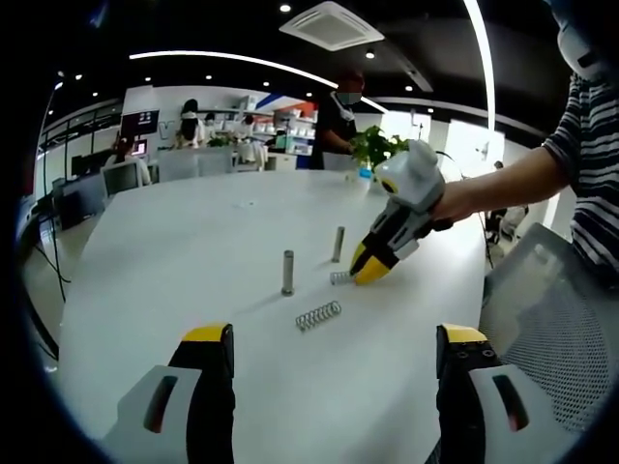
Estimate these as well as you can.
Estimate the distance between the camera and the gripped spring at (338,276). (Unit: m) 0.288 m.
How far from the gripped spring at (338,276) is pixel (176,194)? (Unit: m) 0.660 m.
Order pixel (176,194) and pixel (411,337) by distance to the camera: which is closest? Pixel (411,337).
